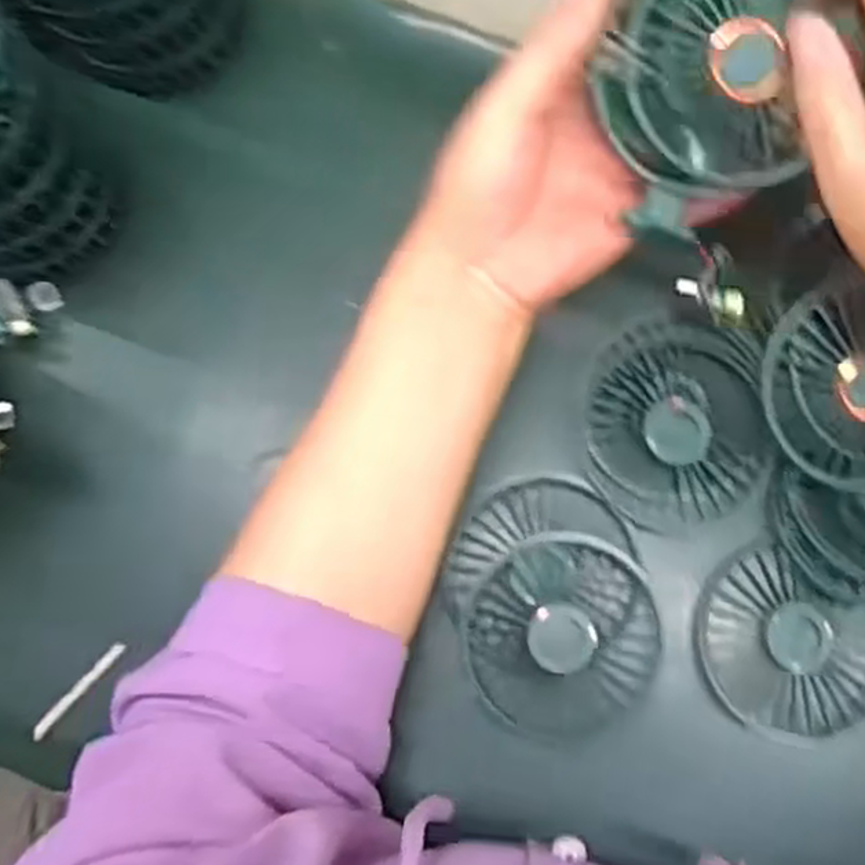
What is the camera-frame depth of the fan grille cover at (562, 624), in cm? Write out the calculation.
Opposite edges: (563, 536), (562, 738)
True size across the line of sight ≈ 9.0 cm
Size in pixels = √((563 − 562)² + (738 − 536)²) = 202 px
Focal length ≈ 1040 px
Depth = focal length × true size ÷ size in pixels = 1040 × 9.0 ÷ 202 = 46.3 cm
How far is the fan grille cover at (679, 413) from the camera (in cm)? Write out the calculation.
Opposite edges: (675, 320), (675, 534)
True size across the line of sight ≈ 9.9 cm
Size in pixels = 534 − 320 = 214 px
Depth = focal length × true size ÷ size in pixels = 1040 × 9.9 ÷ 214 = 48.1 cm
